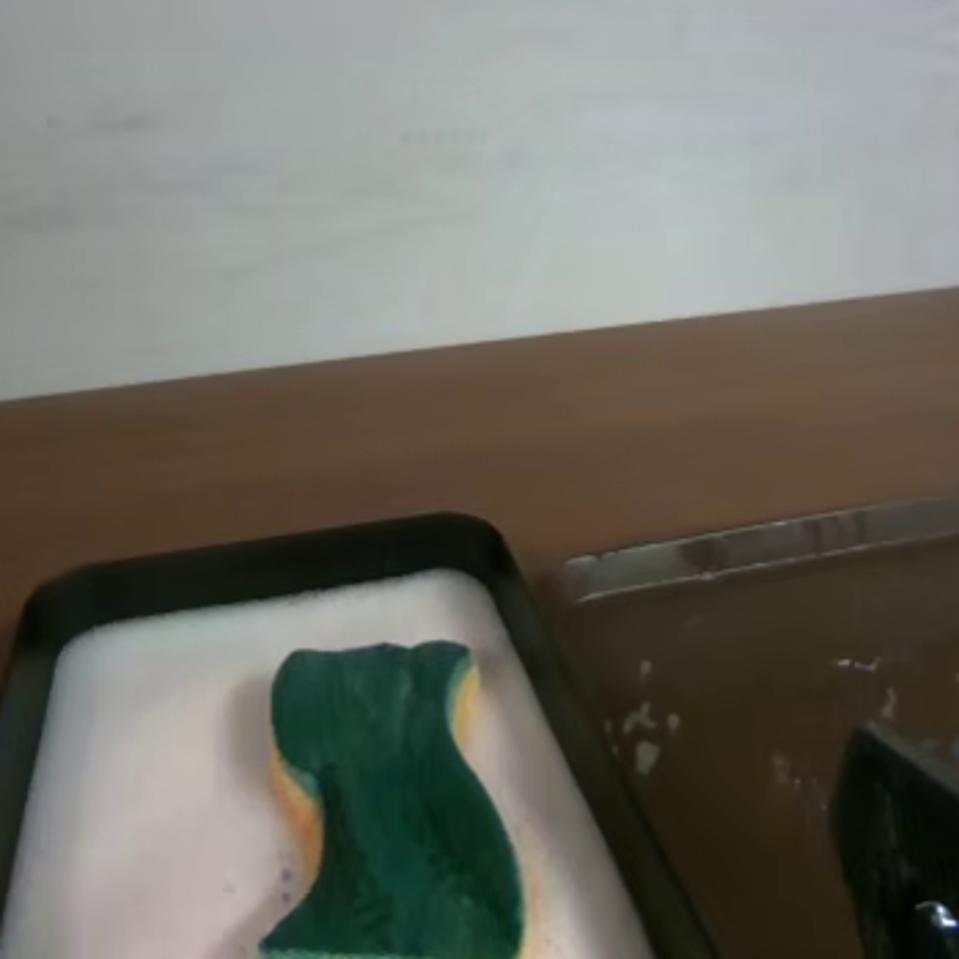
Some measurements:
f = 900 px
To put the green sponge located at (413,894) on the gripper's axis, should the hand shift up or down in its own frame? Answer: Down.
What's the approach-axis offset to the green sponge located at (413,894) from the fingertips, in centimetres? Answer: 8.7 cm.
